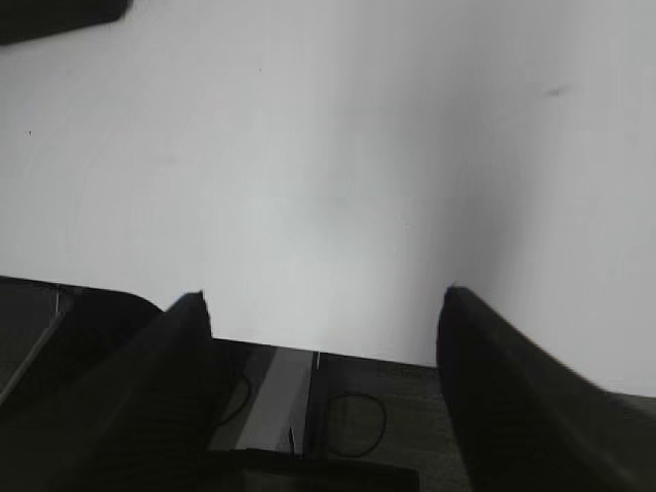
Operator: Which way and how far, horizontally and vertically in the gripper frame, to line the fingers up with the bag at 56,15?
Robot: It's 15.5 centimetres to the left and 6.3 centimetres up.
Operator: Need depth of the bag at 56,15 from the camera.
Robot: I'd say 30.2 centimetres.
